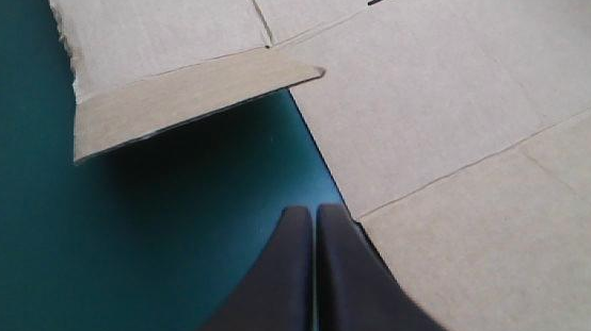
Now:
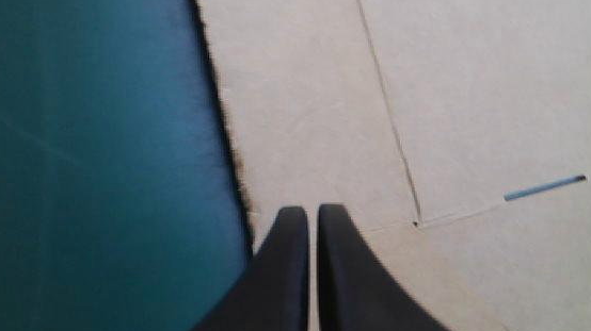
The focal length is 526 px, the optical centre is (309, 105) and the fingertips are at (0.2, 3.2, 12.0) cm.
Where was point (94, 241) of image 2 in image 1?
out of view
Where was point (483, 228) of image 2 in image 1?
[346, 34]
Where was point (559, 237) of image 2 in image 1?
[443, 25]
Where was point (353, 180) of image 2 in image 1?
[188, 17]
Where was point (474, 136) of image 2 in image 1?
out of view
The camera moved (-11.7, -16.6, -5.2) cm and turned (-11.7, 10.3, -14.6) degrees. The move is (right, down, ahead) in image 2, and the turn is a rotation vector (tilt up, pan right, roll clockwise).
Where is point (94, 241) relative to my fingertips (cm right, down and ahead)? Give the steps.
Match in image 1: out of view, so can't triangulate
Depth ≈ 26.4 cm
Right of the camera ≈ -10.7 cm
Down from the camera ≈ 6.7 cm
Offset = (right, down, depth) - fingertips = (-10.7, 6.7, 26.4) - (0.2, 3.2, 12.0) = (-10.9, 3.5, 14.4) cm
If I closed now, would that point be between the fingertips? no
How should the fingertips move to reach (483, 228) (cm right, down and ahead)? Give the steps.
Match in image 1: (346, 34)
Lens distortion: small
Corrected for the turn = (346, 34) rotated by (11.7, -10.3, 14.6) degrees = (283, -79)
Disparity in y = -79 - 228 = -307 px
Pixels from centre = -79 - 105 = -184 px
Depth = (focal length * move down - pixels from centre * move ahead) / disparity = (526 * (-16.6) - (-184) * (-5.2)) / (-307) = (-8731.6 - 956.8) / (-307) = -9688.4 / (-307) = 31.6 cm
Right of the camera = (x - centre x) * depth / focal length = (483 - 309) * 31.6 / 526 = 10.5 cm
Down from the camera = (y - centre y) * depth / focal length = (228 - 105) * 31.6 / 526 = 7.4 cm
Offset = (right, down, depth) - fingertips = (10.5, 7.4, 31.6) - (0.2, 3.2, 12.0) = (10.3, 4.2, 19.6) cm
If I closed now, would that point be between the fingertips? no
